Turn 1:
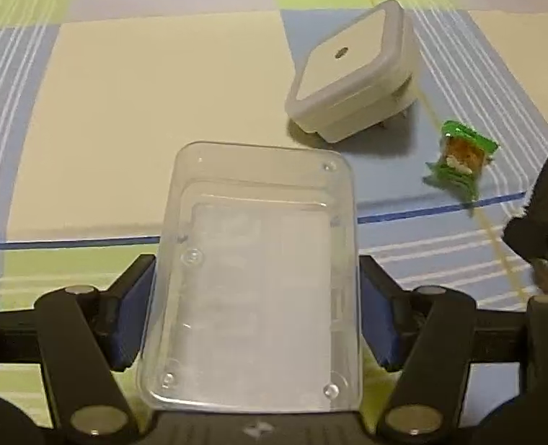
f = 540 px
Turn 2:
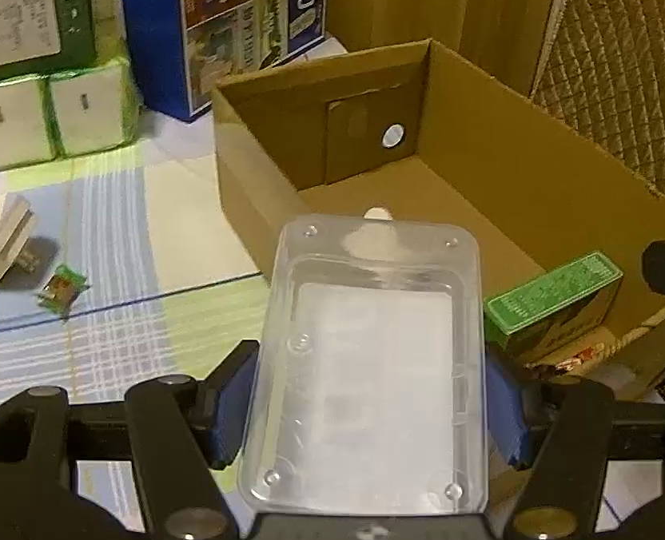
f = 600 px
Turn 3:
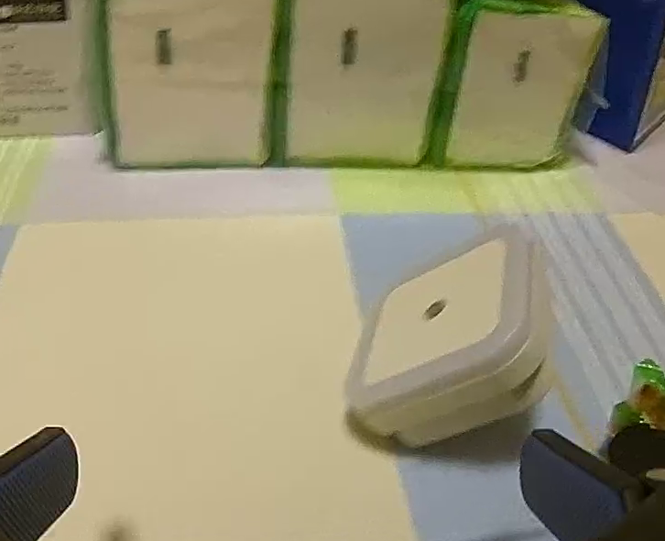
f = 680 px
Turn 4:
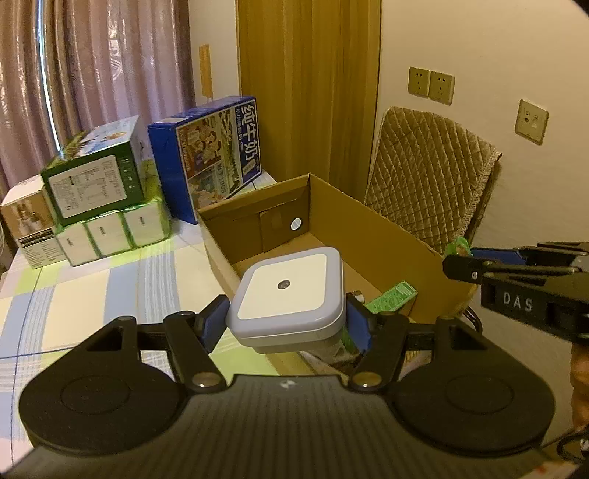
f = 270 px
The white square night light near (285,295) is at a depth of 14 cm.
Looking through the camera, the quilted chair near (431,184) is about 72 cm away.
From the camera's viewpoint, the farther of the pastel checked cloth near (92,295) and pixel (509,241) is pixel (509,241).
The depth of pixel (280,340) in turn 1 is 13 cm.
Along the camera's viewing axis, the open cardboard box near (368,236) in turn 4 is 41 cm out.
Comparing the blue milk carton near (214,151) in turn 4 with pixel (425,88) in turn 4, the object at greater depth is pixel (425,88) in turn 4.
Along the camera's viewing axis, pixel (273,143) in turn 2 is 50 cm out.
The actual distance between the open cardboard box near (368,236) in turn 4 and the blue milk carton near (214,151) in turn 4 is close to 38 cm.
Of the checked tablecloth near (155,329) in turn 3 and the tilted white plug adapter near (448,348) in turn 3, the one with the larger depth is the checked tablecloth.
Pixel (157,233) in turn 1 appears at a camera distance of 22 cm.
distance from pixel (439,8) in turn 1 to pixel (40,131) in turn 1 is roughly 29 cm
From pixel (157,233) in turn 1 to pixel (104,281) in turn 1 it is 3 cm.
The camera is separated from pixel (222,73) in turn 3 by 30 cm.
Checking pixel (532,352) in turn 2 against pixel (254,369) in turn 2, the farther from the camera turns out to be pixel (532,352) in turn 2.
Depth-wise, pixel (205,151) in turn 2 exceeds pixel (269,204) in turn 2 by 20 cm.
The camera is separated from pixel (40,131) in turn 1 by 25 cm.
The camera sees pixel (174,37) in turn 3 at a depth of 29 cm.
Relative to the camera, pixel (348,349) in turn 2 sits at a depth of 14 cm.
